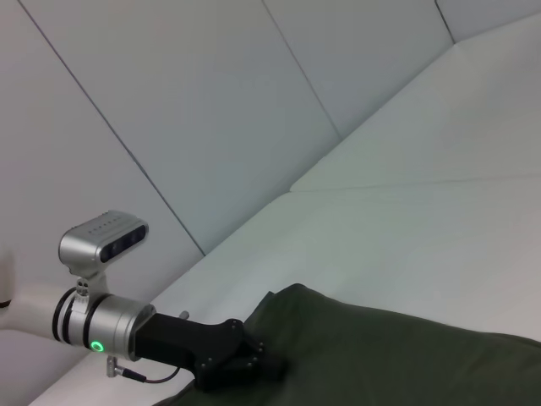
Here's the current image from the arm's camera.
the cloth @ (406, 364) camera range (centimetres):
38.5
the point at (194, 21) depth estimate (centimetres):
93.2
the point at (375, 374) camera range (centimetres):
39.3
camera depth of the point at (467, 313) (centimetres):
41.8
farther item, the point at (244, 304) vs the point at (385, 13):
point at (385, 13)
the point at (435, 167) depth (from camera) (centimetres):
69.8
